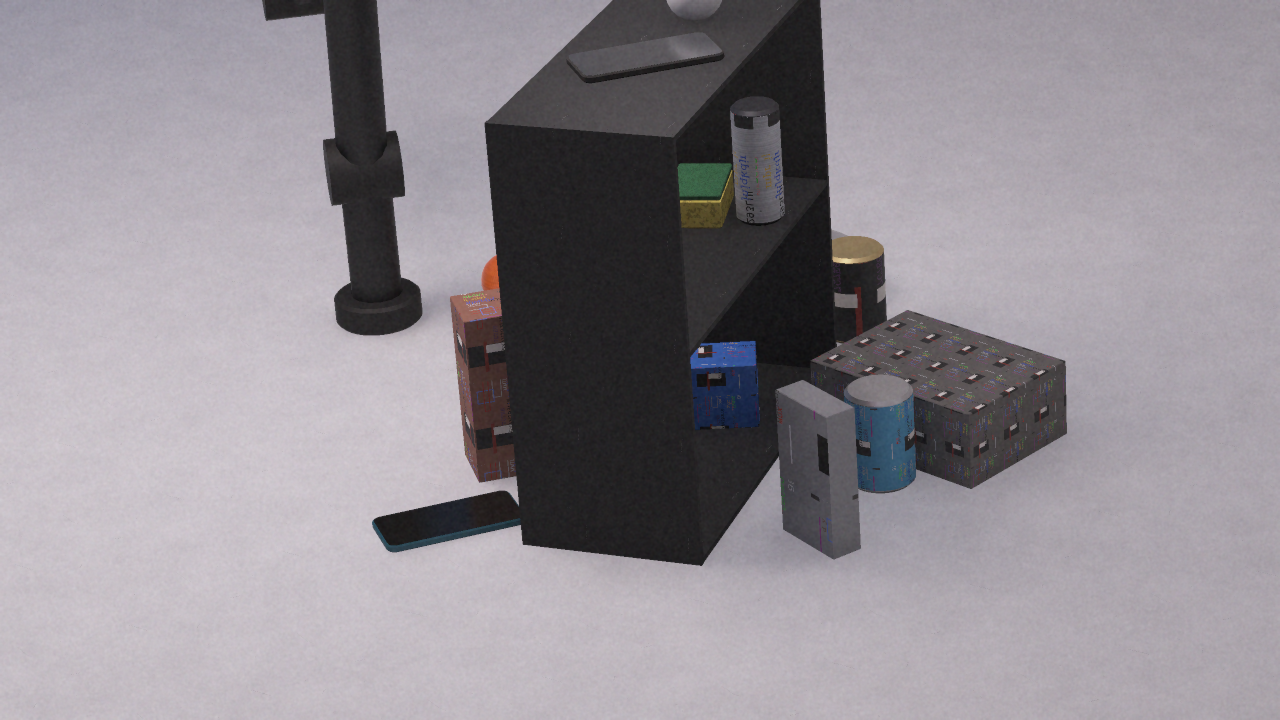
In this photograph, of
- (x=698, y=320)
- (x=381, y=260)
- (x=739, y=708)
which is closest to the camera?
(x=739, y=708)

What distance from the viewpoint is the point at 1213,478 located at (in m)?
3.891

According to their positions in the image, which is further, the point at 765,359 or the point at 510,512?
the point at 765,359

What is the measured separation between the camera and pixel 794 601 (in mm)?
3710

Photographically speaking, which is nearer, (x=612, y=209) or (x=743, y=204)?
(x=612, y=209)

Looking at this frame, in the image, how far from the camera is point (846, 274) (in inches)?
165.77

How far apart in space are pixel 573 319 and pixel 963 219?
3.213 ft

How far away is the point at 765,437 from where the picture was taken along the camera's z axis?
4.036 metres

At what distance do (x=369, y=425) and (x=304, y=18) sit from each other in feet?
4.585

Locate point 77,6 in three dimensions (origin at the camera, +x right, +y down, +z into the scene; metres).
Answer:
(-0.853, -0.536, 5.516)

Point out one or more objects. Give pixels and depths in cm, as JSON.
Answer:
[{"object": "can", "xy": [757, 160], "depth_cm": 393.5}]

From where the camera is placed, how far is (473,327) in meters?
3.917

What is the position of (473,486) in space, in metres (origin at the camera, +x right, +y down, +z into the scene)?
(-0.183, 0.139, 3.989)

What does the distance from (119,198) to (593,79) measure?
1.257 m

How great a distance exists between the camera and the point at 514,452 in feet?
12.508

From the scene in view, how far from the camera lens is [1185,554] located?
3744 millimetres

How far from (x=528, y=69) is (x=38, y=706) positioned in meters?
1.759

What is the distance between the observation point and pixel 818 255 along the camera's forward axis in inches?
162.27
